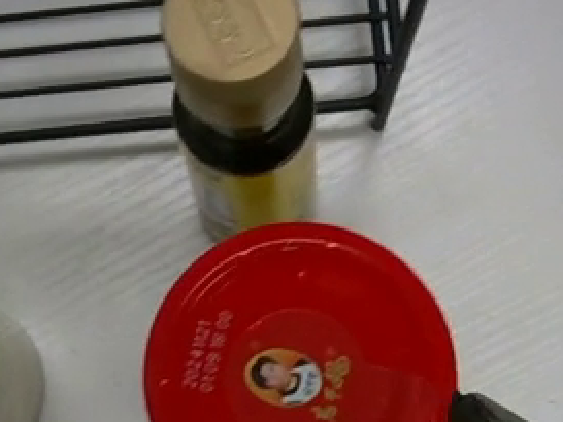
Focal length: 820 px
Q1. How far is the spot at pixel x=85, y=106 beyond the spot at pixel x=345, y=276 as seen from the camera? In cm, please.
A1. Just about 15 centimetres.

Q2. Tell me the distance from the viewpoint to the spot at pixel x=9, y=52. In cm, please.
A2. I'd estimate 33 centimetres.

Q3. The spot at pixel x=85, y=106 and the spot at pixel x=345, y=276: distance? In cm, please.
A3. 19 centimetres

Q4. does the spot at pixel x=318, y=287 exceed 12 centimetres in distance from the camera
Return a boolean.
A4. true

Q5. Give me the range from the camera to the spot at pixel x=361, y=285. In cm, please.
A5. 17 centimetres from the camera.

Q6. For this image, is the spot at pixel x=155, y=99 less than 17 centimetres away from the camera? Return a boolean.
A6. false

